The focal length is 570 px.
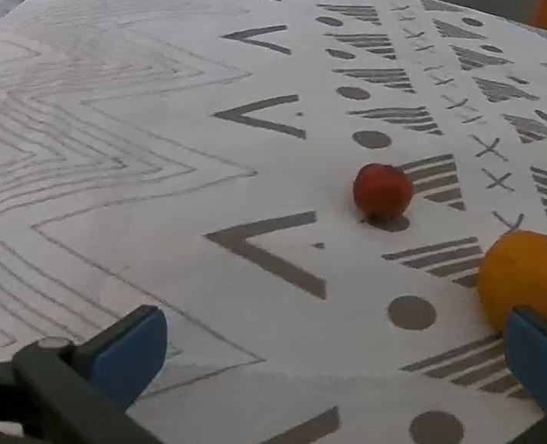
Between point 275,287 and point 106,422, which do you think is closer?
point 106,422

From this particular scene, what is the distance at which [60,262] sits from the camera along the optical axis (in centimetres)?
18.3

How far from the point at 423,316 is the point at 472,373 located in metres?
0.03

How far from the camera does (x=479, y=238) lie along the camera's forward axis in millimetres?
231

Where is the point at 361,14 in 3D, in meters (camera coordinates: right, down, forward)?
(0.060, -0.146, 0.379)

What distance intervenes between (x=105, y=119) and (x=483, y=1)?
5.268 ft

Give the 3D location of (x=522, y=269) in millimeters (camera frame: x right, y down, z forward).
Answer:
(84, 17, 181)

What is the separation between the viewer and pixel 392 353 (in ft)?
0.60

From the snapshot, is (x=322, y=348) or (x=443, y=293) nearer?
(x=322, y=348)

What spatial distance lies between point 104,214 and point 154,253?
0.084 feet

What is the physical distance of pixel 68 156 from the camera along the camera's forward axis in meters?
0.22

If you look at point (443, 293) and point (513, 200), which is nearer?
point (443, 293)

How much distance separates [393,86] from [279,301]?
16.9 centimetres

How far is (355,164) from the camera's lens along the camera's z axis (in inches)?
9.65

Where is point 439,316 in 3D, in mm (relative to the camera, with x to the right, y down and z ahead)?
(59, 35, 198)

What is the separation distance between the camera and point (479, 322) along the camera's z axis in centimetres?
19.8

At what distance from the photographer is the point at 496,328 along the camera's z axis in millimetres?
191

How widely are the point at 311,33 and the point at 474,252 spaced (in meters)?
0.18

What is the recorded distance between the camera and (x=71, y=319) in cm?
16.9

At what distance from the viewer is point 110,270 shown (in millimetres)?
185

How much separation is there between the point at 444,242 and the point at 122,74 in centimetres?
17.4

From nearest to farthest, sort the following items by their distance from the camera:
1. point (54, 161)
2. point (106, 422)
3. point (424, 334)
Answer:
point (106, 422) < point (424, 334) < point (54, 161)

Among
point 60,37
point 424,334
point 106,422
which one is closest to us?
point 106,422
